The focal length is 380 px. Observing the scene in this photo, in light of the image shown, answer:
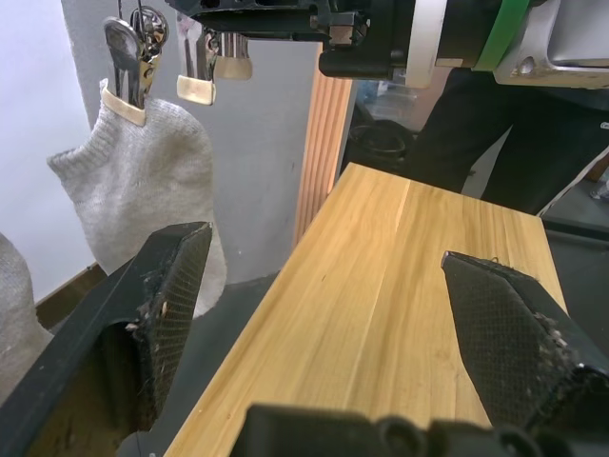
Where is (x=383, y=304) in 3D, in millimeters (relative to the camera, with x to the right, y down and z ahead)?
(80, 74, 367)

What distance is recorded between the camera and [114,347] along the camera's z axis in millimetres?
60

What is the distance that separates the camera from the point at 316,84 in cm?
46.0

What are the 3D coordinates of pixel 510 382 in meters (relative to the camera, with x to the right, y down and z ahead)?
(0.041, 0.030, 0.073)

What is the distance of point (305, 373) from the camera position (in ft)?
1.01

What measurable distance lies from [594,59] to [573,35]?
10 millimetres

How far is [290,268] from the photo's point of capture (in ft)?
1.32

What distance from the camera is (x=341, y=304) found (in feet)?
1.20

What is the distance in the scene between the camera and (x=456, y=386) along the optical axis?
301 millimetres

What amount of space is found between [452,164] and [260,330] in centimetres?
70.3

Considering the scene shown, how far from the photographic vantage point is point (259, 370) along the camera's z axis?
0.31 metres

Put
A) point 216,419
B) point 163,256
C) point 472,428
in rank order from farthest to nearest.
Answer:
point 216,419
point 163,256
point 472,428

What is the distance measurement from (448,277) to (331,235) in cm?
33.9

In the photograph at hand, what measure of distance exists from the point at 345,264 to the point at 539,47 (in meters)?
0.30

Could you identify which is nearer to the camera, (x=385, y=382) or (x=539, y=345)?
(x=539, y=345)

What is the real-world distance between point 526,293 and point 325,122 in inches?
17.07

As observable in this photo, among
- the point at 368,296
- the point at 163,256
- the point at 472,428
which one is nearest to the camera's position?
the point at 472,428

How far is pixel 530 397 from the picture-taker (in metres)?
0.07

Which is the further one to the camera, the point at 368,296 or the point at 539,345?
the point at 368,296

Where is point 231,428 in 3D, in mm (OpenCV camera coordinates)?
(-51, 145, 270)

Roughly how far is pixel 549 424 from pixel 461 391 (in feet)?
0.88

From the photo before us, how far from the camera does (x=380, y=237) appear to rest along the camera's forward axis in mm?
446
